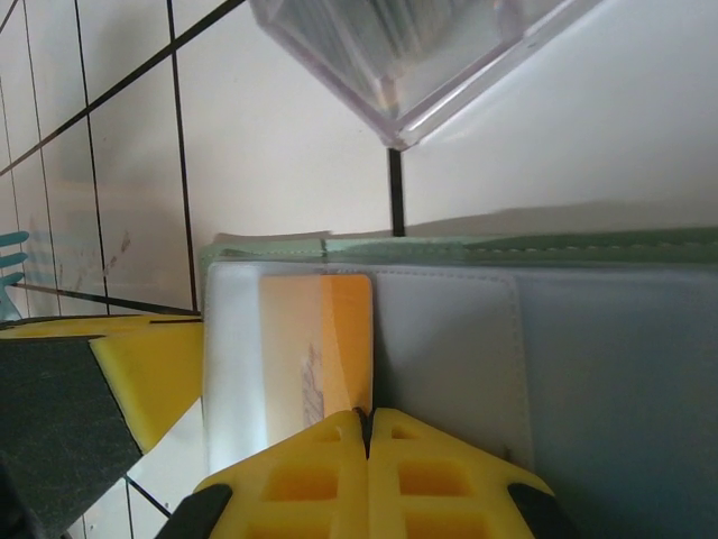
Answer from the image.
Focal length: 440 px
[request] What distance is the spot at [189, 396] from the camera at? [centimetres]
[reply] 13.9 cm
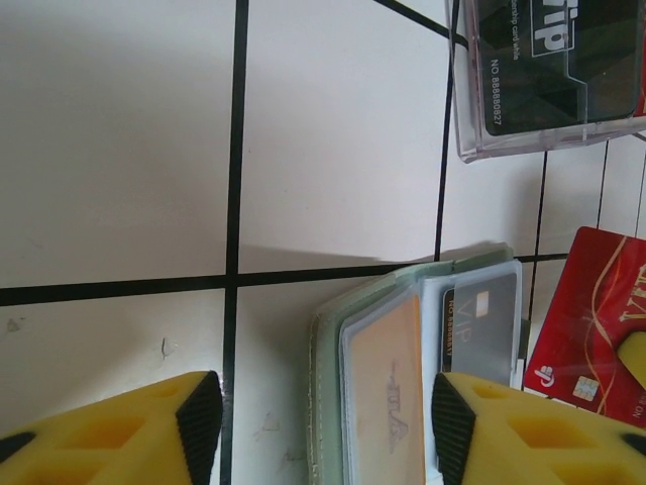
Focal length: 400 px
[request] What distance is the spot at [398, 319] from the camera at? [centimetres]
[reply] 14.4 cm
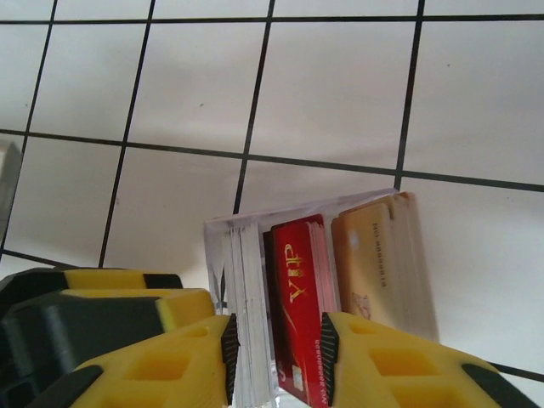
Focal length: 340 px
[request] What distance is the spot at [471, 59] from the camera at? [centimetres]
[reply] 20.0 cm
